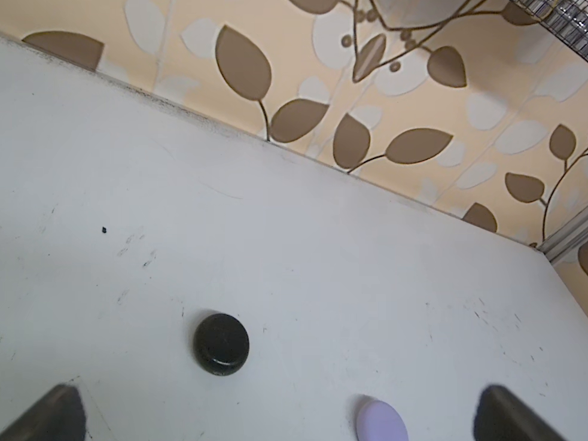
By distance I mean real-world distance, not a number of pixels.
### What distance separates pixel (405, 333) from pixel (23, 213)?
422 mm

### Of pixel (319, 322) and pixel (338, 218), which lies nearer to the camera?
pixel (319, 322)

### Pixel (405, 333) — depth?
497 mm

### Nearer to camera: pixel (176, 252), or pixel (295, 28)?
pixel (176, 252)

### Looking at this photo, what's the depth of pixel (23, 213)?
347 mm

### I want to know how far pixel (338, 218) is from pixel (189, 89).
289 mm

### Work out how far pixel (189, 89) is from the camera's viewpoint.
589 mm

